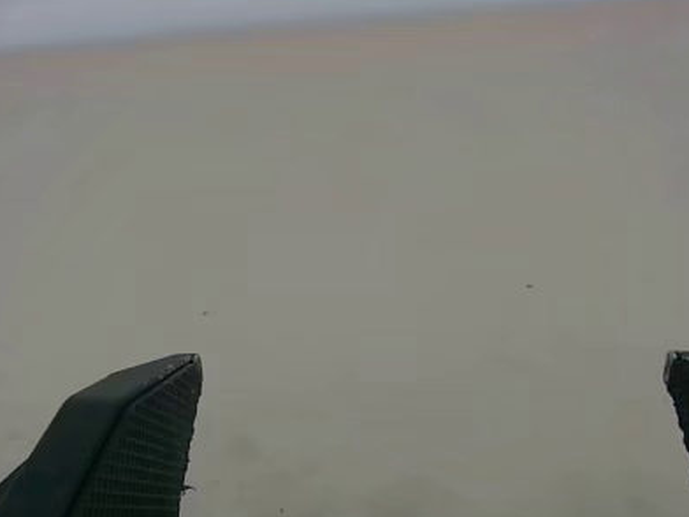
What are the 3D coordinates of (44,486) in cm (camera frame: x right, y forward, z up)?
(-2.8, 6.4, -2.1)

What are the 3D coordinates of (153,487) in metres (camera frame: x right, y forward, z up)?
(-0.023, 0.083, -0.028)

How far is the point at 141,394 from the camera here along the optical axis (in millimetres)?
81

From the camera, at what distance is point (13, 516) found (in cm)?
6.2

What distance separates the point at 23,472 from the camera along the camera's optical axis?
66mm

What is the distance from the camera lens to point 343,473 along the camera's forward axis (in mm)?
177

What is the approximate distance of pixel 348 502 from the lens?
6.63 inches

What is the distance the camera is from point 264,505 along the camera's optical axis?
0.560 feet

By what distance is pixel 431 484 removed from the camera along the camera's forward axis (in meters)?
0.169

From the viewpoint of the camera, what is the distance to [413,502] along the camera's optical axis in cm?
16.5

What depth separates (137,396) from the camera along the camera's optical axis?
0.264ft

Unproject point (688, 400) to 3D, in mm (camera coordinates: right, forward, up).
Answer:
(49, 97, -20)
